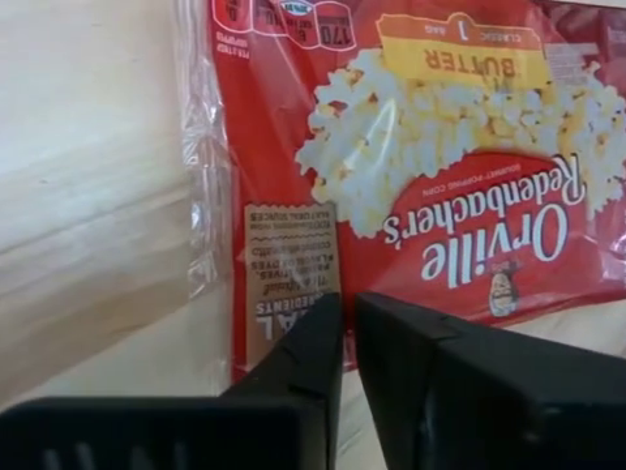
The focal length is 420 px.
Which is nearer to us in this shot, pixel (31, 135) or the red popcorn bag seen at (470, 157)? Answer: Closer: pixel (31, 135)
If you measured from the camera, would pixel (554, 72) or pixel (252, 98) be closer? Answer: Pixel (252, 98) is the nearer one.
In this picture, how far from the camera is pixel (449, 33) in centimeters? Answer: Looks like 13.3 centimetres.
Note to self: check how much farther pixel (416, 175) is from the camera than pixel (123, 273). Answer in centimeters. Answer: Estimated 2.7 centimetres.
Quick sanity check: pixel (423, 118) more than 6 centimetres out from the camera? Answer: Yes.
